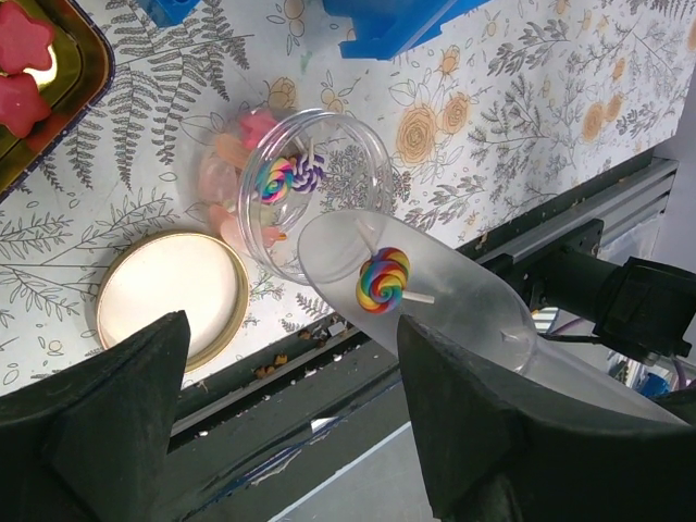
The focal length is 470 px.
(1) Could you tell me how far to the left or right the gold tray at (79, 76) is from the fingers, in m? Format: JSON Positive means right.
Solution: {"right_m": -0.088}
(2) Is the gripper going to be short of the gold tray at (79, 76) even after moving 0.07 metres in the direction it points? Format: JSON
Solution: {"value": true}
